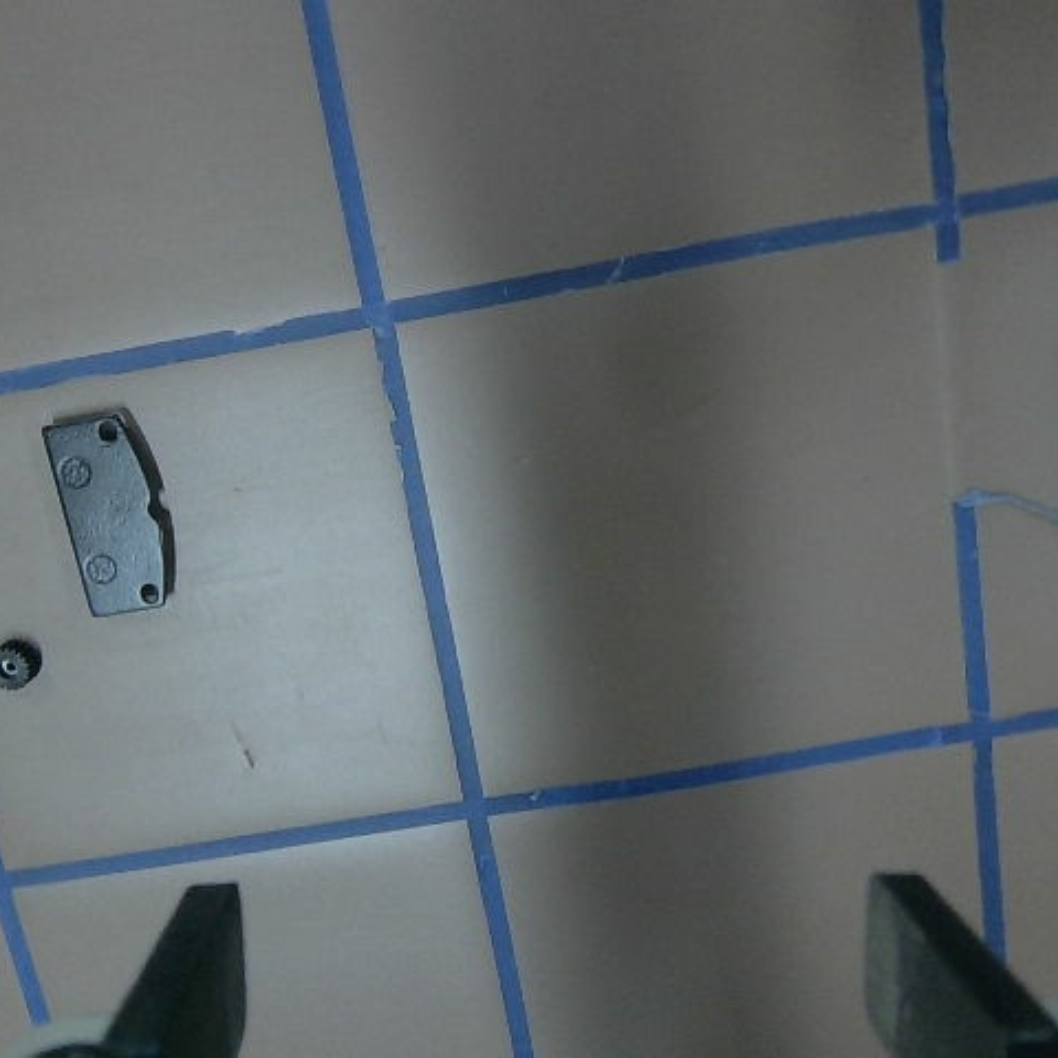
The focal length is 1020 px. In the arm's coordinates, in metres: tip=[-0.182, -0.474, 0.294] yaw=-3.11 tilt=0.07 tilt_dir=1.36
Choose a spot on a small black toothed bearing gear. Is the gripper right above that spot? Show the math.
Small black toothed bearing gear: pixel (14, 662)
Going straight down, the gripper lands at: (511, 541)
Offset right in the picture ~ -0.229 m
Offset up in the picture ~ -0.050 m
Picture right, in the arm's axes = (cos(yaw), sin(yaw)) = (cos(-3.11), sin(-3.11)) = (-1.000, -0.032)
Picture up, in the arm's axes = (-sin(yaw), cos(yaw)) = (0.032, -1.000)
Move = offset right * picture right + offset up * picture up = -0.229 * (-1.000, -0.032) + (-0.050) * (0.032, -1.000) = (0.227, 0.057) m
Target = tip + move = (-0.182, -0.474) + (0.227, 0.057) = (0.045, -0.417) m
Distance to move = sqrt(0.227**2 + 0.057**2) = 0.234 m
Lined up (within 0.02 m)? 0.234 >= 0.02, so no
